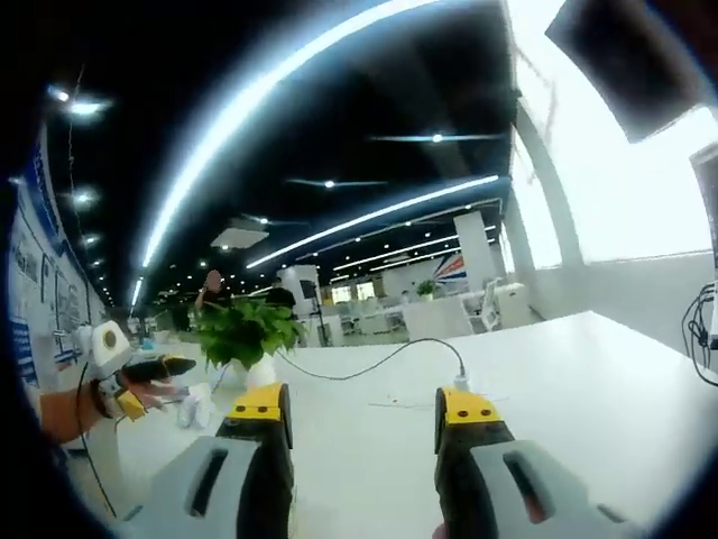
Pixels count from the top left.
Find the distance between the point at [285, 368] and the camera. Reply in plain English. I'd estimate 0.95 m.
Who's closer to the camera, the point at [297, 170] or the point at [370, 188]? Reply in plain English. The point at [297, 170], by the look of it.
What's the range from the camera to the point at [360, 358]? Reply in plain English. The point at [360, 358] sits about 0.98 m away.
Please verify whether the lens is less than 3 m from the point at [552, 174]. yes
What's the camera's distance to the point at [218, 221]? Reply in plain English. 3.34 m, roughly.
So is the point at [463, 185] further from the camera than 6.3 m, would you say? no
